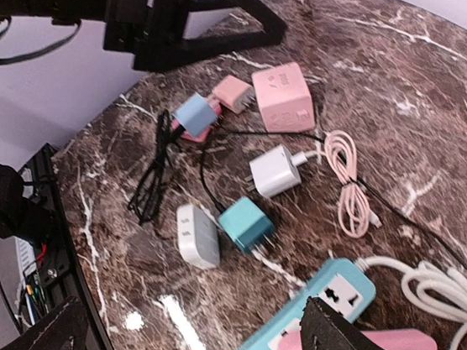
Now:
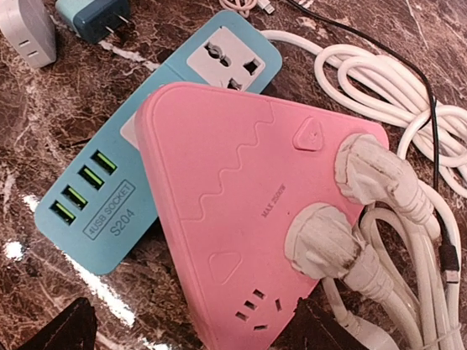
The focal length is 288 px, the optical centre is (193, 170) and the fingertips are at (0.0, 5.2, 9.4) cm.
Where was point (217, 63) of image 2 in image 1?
[331, 301]
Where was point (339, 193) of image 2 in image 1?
out of view
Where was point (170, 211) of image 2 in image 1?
out of view
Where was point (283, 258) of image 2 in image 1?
out of view
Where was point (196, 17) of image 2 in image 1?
[323, 234]
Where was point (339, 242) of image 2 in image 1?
out of view
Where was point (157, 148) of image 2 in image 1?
out of view
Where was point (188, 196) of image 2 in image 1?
out of view
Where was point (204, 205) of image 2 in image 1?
out of view
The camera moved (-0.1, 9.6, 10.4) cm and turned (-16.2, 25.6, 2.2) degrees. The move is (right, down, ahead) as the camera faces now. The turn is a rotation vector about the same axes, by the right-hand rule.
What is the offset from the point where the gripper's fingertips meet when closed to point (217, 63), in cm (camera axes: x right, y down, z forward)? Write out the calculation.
Same point in image 1: (331, 301)
Lens distortion: too large to triangulate
Depth by eye ≈ 14.4 cm
Right of the camera ≈ 1.3 cm
Down from the camera ≈ -5.6 cm
Offset = (right, down, depth) - fingertips = (1.3, -5.6, 14.4) - (0.0, 5.2, 9.4) = (1.3, -10.8, 5.0) cm
Is that point where the fingertips would close? no
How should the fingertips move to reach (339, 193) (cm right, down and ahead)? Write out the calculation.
Same point in image 1: out of view, so can't triangulate
Depth by eye ≈ 12.5 cm
Right of the camera ≈ 7.0 cm
Down from the camera ≈ 1.1 cm
Offset = (right, down, depth) - fingertips = (7.0, 1.1, 12.5) - (0.0, 5.2, 9.4) = (7.0, -4.1, 3.1) cm
Is that point where the fingertips would close? no
